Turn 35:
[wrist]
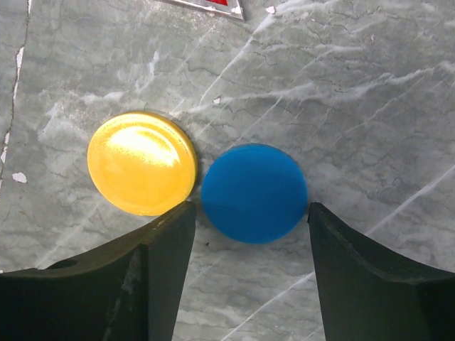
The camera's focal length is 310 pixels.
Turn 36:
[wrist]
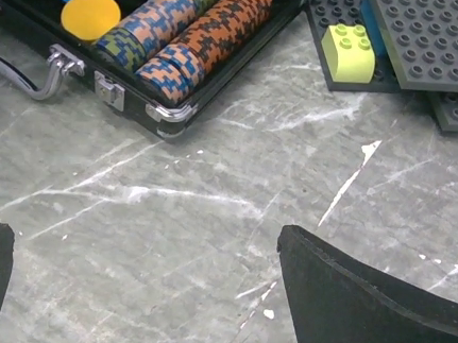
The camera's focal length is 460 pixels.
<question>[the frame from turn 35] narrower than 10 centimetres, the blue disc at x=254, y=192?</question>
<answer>yes</answer>
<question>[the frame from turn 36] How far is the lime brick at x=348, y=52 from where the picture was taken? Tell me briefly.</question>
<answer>The lime brick at x=348, y=52 lies at roughly 37.8 centimetres from the camera.</answer>
